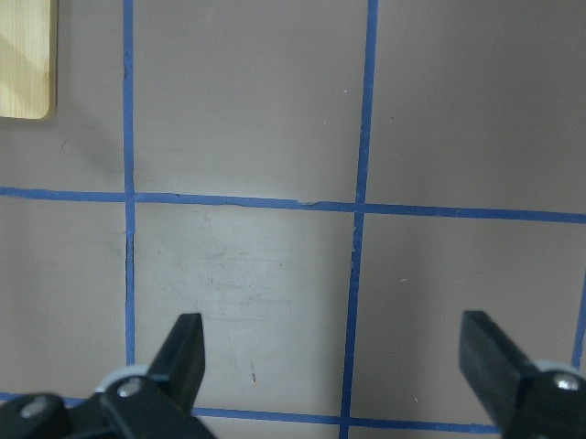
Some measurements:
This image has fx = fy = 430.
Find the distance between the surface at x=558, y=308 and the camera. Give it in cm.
44.0 cm.
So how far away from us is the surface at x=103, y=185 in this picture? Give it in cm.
43.9 cm.
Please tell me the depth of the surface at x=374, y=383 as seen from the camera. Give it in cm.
45.8 cm.
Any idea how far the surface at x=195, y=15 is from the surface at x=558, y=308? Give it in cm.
46.8 cm.
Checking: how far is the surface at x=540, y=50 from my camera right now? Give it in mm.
406 mm.
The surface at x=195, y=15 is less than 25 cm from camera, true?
No.
